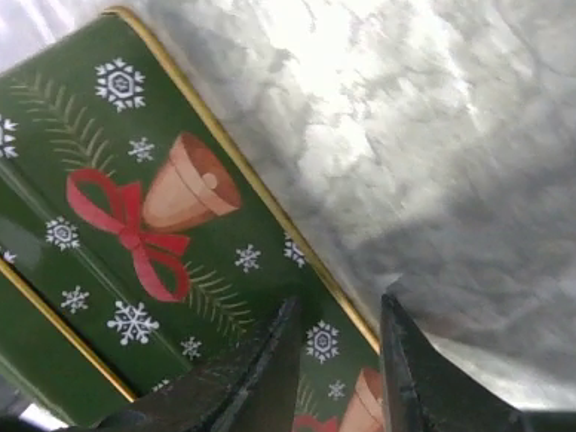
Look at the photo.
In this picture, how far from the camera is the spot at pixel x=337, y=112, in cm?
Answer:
Close to 10.8 centimeters.
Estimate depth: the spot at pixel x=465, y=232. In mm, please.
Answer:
104 millimeters.
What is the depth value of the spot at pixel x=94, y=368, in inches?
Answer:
5.1 inches.
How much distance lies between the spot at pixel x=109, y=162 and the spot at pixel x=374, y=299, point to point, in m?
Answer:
Approximately 0.072 meters.
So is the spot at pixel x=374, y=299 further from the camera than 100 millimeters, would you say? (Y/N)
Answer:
Y
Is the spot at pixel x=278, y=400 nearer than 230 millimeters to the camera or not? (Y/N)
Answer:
Y
